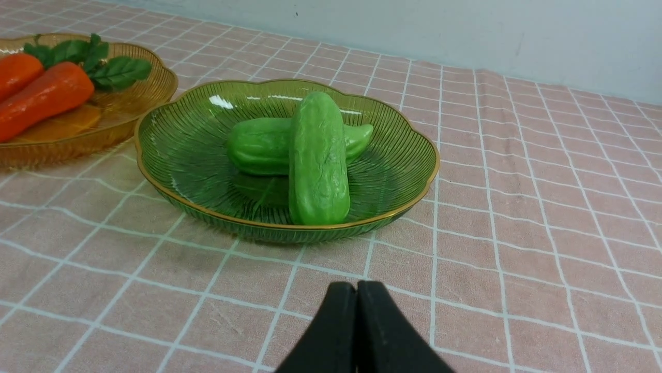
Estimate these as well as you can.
The depth at the surface at column 393, row 258 is 34.2 centimeters.
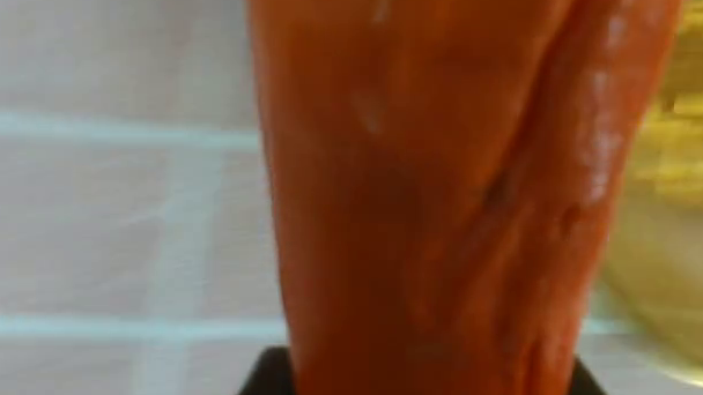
The depth at the surface at column 701, row 28 is 23.6 centimeters.
